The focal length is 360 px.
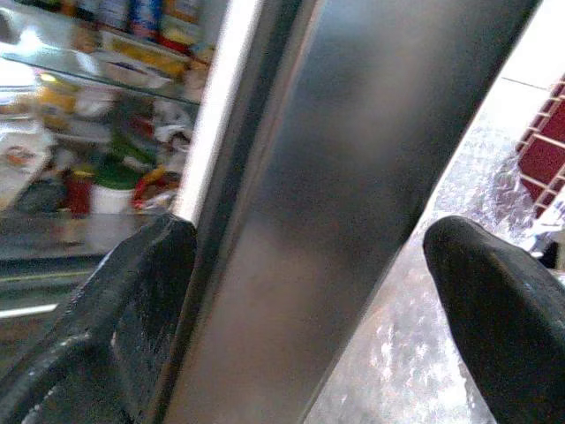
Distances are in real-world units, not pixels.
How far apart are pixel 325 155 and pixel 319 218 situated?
0.062 feet

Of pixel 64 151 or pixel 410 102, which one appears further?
pixel 64 151

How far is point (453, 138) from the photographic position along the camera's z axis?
0.308 ft

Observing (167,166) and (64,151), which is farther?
(167,166)

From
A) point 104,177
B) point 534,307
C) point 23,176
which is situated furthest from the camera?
point 104,177

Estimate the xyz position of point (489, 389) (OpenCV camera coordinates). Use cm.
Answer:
(4.3, 3.7, 7.2)

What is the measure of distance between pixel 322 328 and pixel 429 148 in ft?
0.223

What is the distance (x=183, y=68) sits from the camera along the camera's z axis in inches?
28.36

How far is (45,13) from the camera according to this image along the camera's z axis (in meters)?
0.594

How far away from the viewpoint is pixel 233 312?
11.4 cm

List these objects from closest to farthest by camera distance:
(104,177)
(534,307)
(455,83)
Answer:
1. (534,307)
2. (455,83)
3. (104,177)

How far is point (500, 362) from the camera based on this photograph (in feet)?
0.223

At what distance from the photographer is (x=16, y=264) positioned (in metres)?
0.628

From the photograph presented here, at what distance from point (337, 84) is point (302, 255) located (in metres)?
0.050

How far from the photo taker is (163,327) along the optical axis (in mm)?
79

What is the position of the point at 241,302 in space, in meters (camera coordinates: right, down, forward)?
(-0.012, 0.030, 0.112)

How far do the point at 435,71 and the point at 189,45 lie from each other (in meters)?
0.822

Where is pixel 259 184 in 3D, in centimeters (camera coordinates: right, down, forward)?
(-0.5, -0.7, 9.6)

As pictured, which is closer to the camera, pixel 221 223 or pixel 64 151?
pixel 221 223

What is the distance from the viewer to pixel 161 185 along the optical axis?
0.732m

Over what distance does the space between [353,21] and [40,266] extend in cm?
73.9

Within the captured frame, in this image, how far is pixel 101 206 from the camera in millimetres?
674

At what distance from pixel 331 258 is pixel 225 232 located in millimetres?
33
